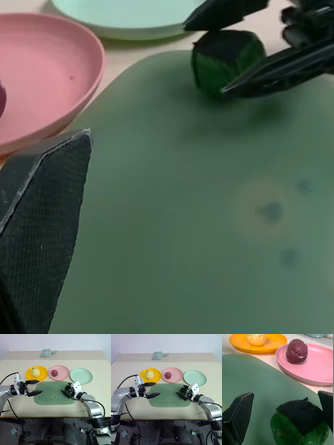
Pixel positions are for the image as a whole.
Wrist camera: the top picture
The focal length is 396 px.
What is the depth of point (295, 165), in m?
0.258
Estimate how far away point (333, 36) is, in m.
0.278
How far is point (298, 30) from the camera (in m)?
0.298
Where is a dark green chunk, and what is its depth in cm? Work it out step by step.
Position in the image: (223, 62)
Edge pixels: (195, 80), (249, 32)
Size in pixels = sqrt((249 - 195)^2 + (80 - 32)^2) = 72 px
Real size: about 5.4 cm
Depth = focal length * real size / size in pixels = 396 * 5.4 / 72 = 29.7 cm
